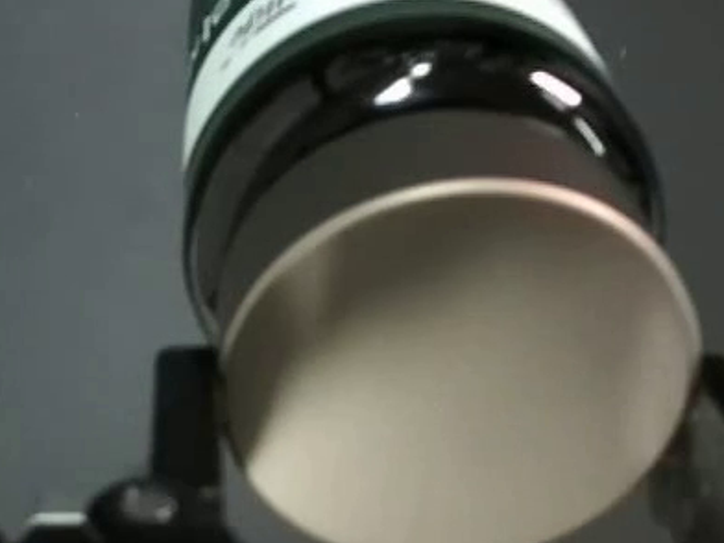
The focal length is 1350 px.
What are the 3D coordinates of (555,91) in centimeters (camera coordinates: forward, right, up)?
(17.2, 2.3, 2.2)

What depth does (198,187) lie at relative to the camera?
0.178 metres

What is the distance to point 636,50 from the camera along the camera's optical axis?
1.295 feet

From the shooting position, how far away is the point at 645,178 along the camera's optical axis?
0.582ft

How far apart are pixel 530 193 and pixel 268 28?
2.12 inches

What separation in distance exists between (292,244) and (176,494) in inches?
1.44

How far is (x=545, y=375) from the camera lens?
15.8 cm

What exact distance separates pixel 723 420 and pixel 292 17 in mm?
76

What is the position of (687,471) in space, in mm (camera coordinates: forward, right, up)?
(163, 37, -23)

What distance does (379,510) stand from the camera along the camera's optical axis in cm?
16.5

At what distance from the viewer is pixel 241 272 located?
156 mm

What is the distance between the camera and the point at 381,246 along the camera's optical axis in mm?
149

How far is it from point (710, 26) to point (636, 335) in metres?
0.256

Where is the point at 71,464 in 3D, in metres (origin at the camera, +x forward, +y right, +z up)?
(0.451, -0.099, -0.066)

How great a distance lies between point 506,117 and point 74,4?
10.11 inches

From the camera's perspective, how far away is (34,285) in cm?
42.5

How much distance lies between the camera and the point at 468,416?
0.524 ft
